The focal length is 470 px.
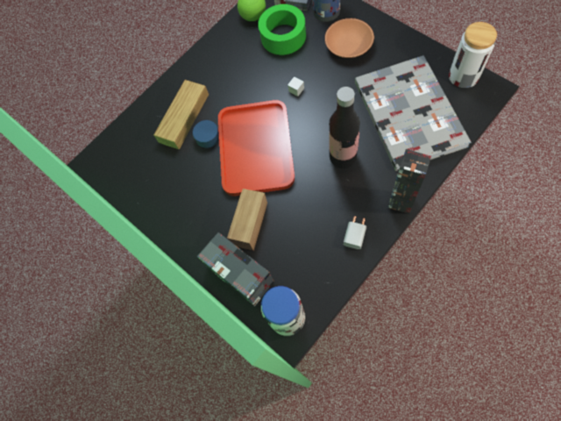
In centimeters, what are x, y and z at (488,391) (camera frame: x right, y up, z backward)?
(65.2, -56.7, -148.3)

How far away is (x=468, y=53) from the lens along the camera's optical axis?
971mm

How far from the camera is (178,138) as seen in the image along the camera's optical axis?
3.508ft

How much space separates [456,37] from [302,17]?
1120 mm

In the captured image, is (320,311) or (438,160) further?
(438,160)

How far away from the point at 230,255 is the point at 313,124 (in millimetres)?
374

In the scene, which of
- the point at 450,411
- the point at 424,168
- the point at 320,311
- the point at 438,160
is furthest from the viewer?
the point at 450,411

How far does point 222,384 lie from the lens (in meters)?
1.571

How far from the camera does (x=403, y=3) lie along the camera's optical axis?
2079 millimetres

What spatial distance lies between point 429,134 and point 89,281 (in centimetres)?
133.0

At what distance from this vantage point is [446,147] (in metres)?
1.003

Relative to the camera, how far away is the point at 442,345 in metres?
1.547

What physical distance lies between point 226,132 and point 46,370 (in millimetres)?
1150

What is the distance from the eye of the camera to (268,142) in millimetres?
1071

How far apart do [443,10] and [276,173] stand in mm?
1458

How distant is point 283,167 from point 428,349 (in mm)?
882

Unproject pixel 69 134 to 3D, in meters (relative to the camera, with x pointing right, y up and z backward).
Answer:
(-0.891, 0.321, -2.003)

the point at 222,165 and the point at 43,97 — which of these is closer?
the point at 222,165

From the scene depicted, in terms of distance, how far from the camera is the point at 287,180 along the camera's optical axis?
103.2cm

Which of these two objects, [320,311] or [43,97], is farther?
[43,97]

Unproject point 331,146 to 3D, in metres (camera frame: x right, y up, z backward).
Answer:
(0.105, 0.132, -0.967)

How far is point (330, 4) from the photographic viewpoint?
1136mm

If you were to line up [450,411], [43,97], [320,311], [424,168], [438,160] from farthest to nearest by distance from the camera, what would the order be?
[43,97], [450,411], [438,160], [320,311], [424,168]
